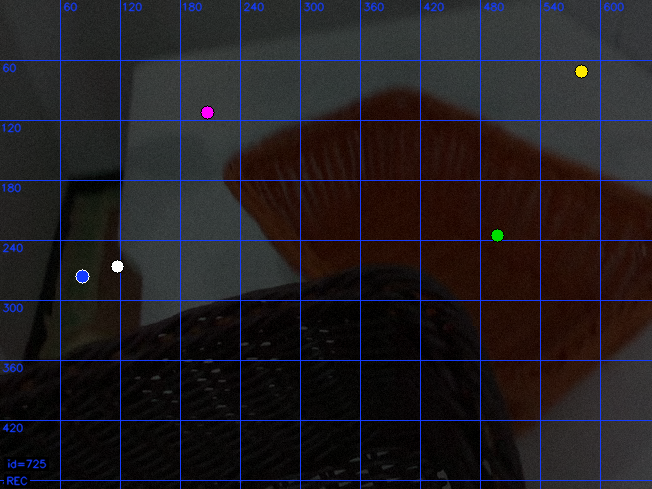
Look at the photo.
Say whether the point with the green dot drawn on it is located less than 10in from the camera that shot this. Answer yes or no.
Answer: no
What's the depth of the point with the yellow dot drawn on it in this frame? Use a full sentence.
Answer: The photo places the point with the yellow dot drawn on it at a depth of 28.2in.
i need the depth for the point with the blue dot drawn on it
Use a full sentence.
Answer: The point with the blue dot drawn on it appears at a camera distance of 59.9in.
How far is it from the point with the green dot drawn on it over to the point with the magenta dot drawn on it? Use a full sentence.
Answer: The straight-line distance between the point with the green dot drawn on it and the point with the magenta dot drawn on it is 15.5in.
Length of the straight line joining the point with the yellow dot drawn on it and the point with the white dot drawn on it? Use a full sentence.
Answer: Measured in 3D, the distance from the point with the yellow dot drawn on it to the point with the white dot drawn on it is 46.8in.
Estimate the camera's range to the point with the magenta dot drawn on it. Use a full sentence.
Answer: The photo places the point with the magenta dot drawn on it at a depth of 28.5in.
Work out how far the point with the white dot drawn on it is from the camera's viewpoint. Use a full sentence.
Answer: The estimated depth of the point with the white dot drawn on it from the camera is 60.6in.
